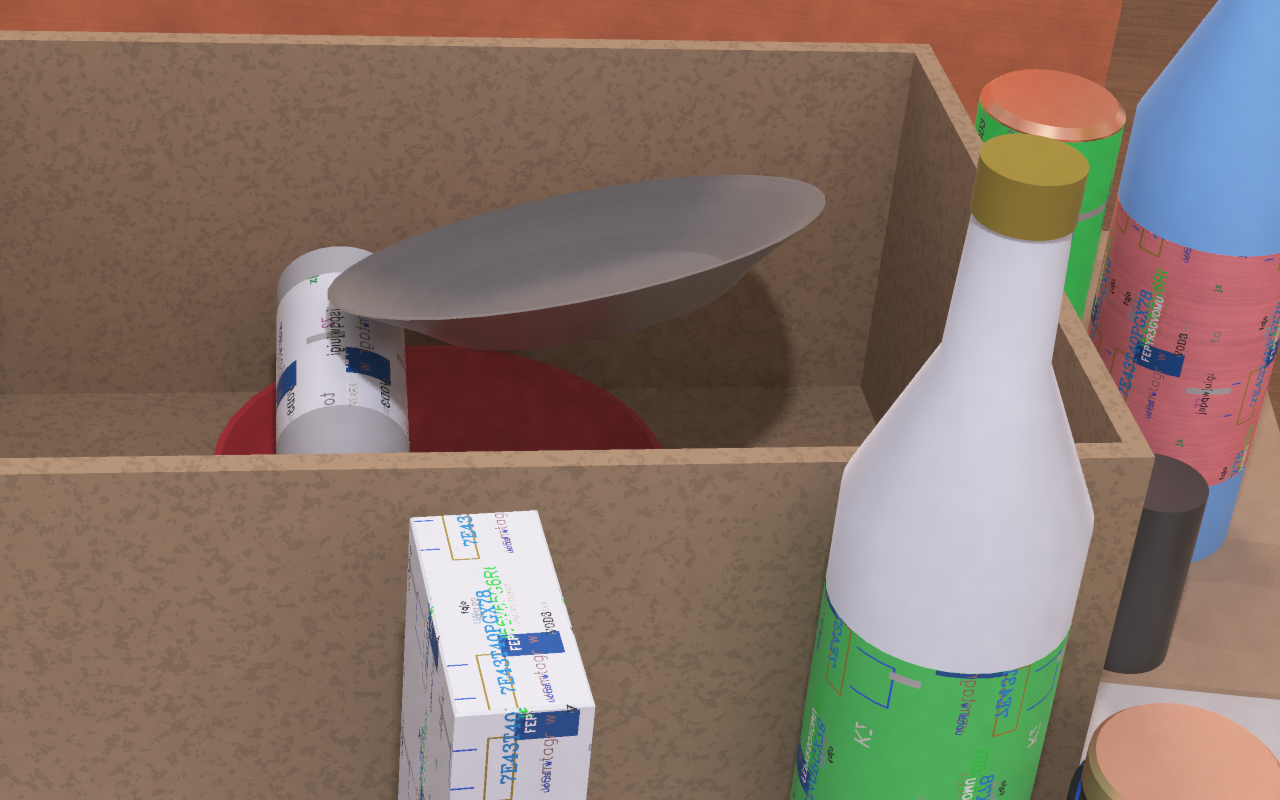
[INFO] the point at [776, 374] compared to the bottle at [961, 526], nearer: the bottle at [961, 526]
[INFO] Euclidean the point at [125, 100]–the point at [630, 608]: 337 millimetres
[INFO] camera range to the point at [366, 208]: 1026 millimetres
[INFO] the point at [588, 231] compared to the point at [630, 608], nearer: the point at [630, 608]
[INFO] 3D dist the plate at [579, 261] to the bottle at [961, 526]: 315 millimetres
